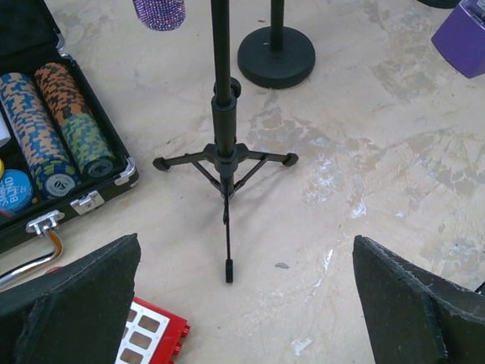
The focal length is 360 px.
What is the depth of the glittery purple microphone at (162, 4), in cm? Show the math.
Real size ~ 3.6 cm
Opposite edges: (134, 4), (183, 4)
Size in pixels = 183 - 134 = 49 px
Depth = focal length * real size / size in pixels = 360 * 3.6 / 49 = 26.4 cm
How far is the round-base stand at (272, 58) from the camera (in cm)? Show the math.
Real size ~ 10.9 cm
Opposite edges: (237, 58), (315, 58)
Size in pixels = 315 - 237 = 78 px
Depth = focal length * real size / size in pixels = 360 * 10.9 / 78 = 50.3 cm
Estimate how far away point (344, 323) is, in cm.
35.6
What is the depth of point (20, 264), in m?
0.36
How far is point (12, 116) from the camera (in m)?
0.40
